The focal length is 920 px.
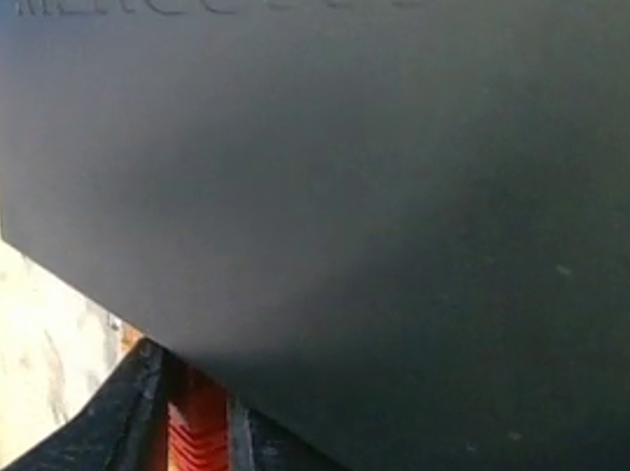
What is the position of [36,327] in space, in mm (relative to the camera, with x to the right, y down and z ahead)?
(-81, 27, 259)

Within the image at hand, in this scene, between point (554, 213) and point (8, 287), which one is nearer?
point (554, 213)

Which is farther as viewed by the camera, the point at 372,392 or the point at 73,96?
the point at 73,96

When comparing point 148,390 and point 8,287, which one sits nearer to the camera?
point 148,390

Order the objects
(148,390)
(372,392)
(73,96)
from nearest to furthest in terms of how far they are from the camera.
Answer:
1. (372,392)
2. (148,390)
3. (73,96)

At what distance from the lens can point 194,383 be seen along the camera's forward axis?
0.417 feet

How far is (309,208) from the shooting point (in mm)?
96

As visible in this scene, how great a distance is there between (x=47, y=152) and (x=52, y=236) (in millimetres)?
16

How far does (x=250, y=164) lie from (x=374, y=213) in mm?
21

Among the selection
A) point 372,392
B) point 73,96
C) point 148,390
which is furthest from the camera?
point 73,96

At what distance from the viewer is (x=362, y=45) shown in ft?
0.280

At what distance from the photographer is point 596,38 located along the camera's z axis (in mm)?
66

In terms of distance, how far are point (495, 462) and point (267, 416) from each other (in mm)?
32

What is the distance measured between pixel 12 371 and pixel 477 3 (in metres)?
0.249

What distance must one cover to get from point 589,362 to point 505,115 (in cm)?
2.0

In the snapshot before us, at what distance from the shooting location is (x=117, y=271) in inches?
5.41

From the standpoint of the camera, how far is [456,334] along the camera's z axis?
3.26 inches

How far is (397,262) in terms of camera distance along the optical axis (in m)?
0.087

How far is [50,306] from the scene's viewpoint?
0.245 metres

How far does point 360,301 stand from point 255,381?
0.025 m

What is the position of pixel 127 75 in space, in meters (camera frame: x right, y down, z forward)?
(-0.026, -0.022, 0.123)

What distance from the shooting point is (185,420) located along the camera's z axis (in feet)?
0.414

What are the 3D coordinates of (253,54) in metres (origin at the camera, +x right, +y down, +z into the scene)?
(-0.007, -0.019, 0.099)
